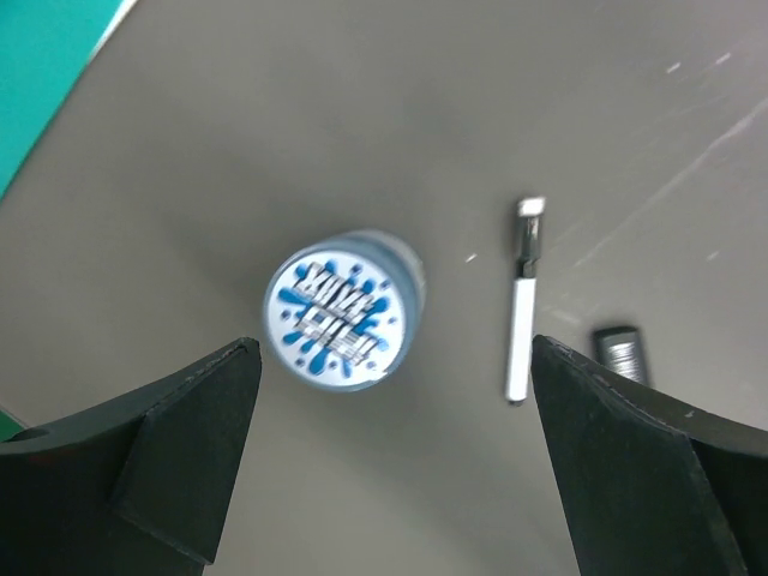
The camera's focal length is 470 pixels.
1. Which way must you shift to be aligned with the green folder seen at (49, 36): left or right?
left
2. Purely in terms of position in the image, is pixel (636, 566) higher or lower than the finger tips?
lower
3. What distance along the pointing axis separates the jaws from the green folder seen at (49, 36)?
189 millimeters
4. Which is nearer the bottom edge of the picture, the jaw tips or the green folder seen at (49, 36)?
the jaw tips
